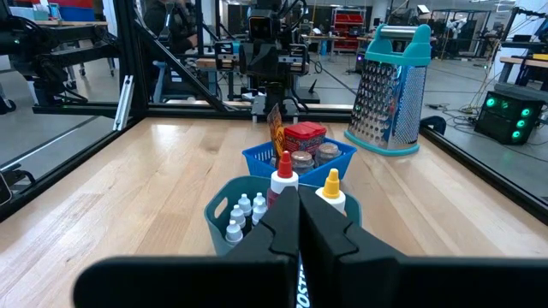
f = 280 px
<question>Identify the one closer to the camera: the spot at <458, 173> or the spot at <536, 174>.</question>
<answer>The spot at <458, 173>.</answer>
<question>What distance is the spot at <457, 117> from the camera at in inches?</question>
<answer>144.2 inches, roughly.</answer>
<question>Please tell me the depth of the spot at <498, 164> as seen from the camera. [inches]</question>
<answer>98.8 inches from the camera.</answer>
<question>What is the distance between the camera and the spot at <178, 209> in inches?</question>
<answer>Looks like 15.1 inches.</answer>
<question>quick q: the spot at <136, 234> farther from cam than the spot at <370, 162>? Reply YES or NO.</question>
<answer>NO</answer>
